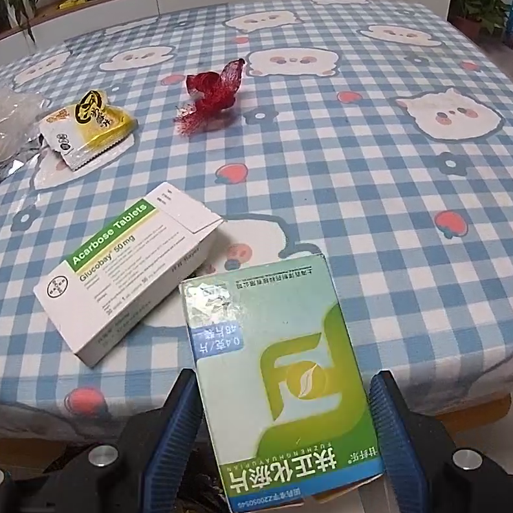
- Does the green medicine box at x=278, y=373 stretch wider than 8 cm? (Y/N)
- N.
